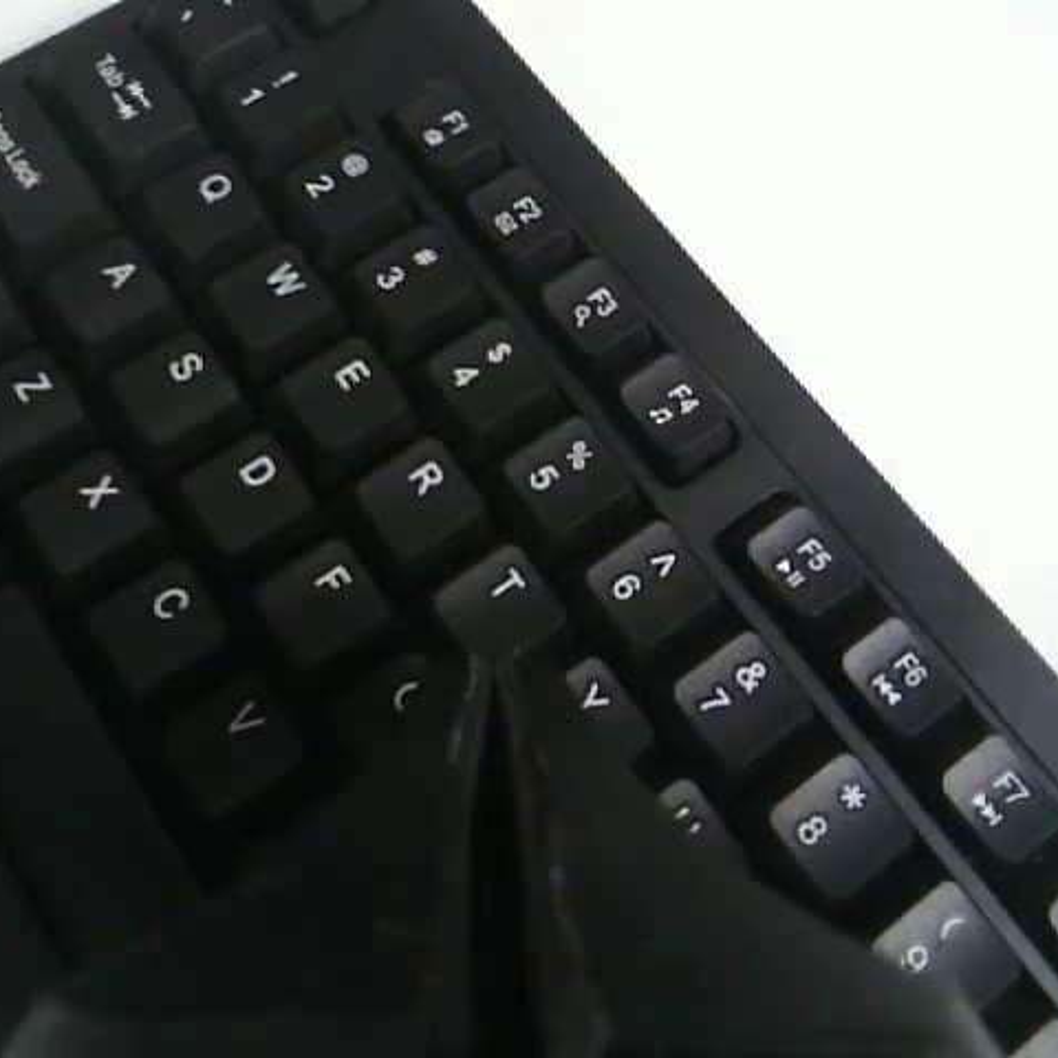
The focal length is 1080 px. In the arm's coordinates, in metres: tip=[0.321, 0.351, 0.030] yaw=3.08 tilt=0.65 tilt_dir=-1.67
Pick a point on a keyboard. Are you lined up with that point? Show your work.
Keyboard: pixel (106, 397)
Spot straight below the gripper: (481, 791)
Offset right in the picture: about -0.053 m
Offset up in the picture: about 0.053 m
Picture right, in the arm's axes = (cos(yaw), sin(yaw)) = (cos(3.08), sin(3.08)) = (-0.998, 0.062)
Picture up, in the arm's axes = (-sin(yaw), cos(yaw)) = (-0.062, -0.998)
Move = offset right * picture right + offset up * picture up = -0.053 * (-0.998, 0.062) + 0.053 * (-0.062, -0.998) = (0.050, -0.056) m
Target = tip + move = (0.321, 0.351) + (0.050, -0.056) = (0.371, 0.295) m
Distance to move = sqrt(0.050^2 + (-0.056)^2) = 0.075 m
Lined up (within 0.02 m)? 0.075 >= 0.02, so no
